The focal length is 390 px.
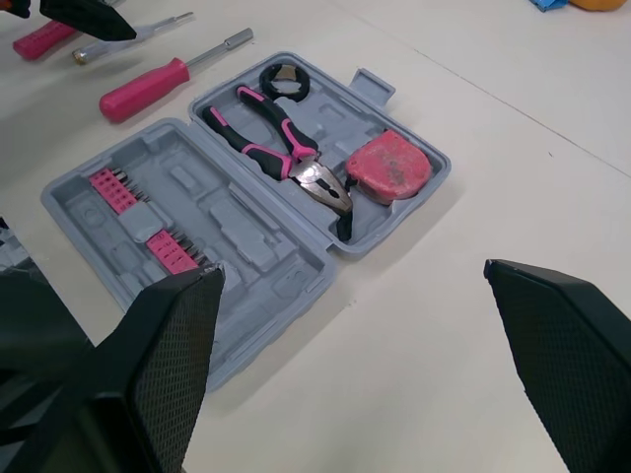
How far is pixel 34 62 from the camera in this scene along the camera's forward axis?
0.407m

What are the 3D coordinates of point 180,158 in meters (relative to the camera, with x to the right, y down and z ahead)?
(-0.115, -0.069, 0.320)

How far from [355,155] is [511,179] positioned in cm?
13.9

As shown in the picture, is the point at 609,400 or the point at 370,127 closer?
the point at 609,400

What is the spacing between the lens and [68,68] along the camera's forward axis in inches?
15.84

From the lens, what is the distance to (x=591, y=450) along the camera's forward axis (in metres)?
0.066

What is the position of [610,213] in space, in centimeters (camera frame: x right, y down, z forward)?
(23.9, -2.3, 31.8)

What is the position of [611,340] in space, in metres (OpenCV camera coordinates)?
(0.046, 0.016, 0.061)

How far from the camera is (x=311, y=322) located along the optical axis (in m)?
0.267

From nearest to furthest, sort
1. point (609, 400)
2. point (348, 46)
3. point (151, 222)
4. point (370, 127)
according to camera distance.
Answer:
point (609, 400), point (151, 222), point (370, 127), point (348, 46)

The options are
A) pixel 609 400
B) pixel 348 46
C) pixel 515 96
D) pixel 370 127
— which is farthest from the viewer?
pixel 348 46

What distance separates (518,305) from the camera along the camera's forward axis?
8.7 centimetres

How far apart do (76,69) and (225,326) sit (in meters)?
0.338

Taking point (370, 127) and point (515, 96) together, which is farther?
point (515, 96)

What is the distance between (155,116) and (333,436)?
31.6 cm

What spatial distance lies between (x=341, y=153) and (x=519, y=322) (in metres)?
0.251

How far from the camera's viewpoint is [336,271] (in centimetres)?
26.6

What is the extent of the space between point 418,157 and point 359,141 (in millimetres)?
51

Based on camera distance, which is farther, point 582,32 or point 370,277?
point 582,32

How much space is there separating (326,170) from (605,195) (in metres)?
0.237

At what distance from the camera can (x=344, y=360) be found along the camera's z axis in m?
0.255

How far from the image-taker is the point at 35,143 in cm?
34.7

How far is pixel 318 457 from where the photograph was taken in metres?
0.227
